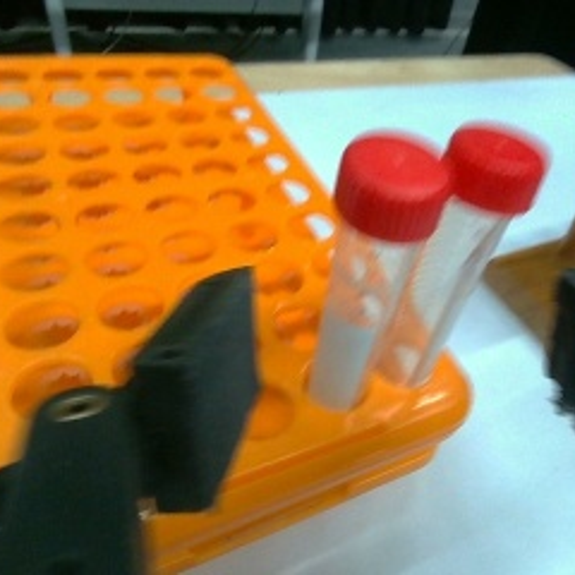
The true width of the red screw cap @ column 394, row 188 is 2.0 cm.
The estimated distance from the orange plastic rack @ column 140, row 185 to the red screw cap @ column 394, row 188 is 13.8 cm.
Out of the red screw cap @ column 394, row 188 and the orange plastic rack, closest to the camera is the red screw cap.
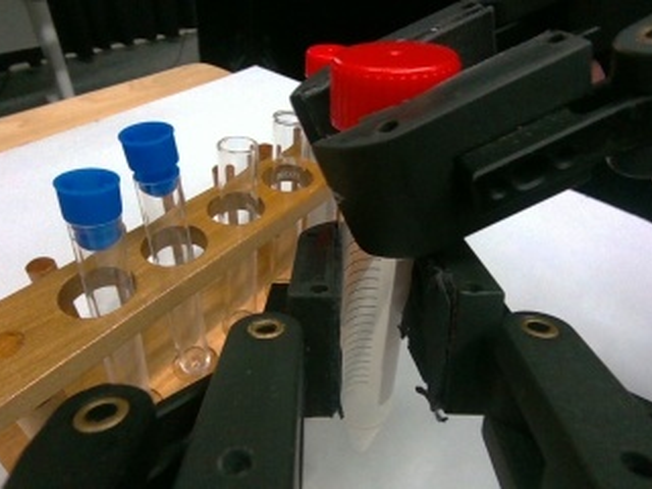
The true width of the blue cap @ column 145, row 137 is 1.4 cm.
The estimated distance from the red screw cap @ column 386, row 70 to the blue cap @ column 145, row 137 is 9.5 cm.
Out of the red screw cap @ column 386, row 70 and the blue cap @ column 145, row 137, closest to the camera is the red screw cap.
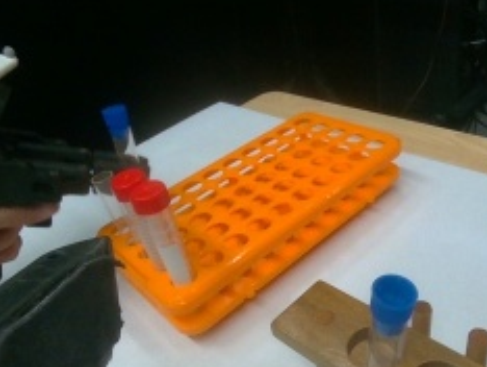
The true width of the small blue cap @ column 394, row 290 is 1.5 cm.
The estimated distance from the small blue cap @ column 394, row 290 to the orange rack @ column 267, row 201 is 20.8 cm.
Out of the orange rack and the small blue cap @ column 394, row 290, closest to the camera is the small blue cap.
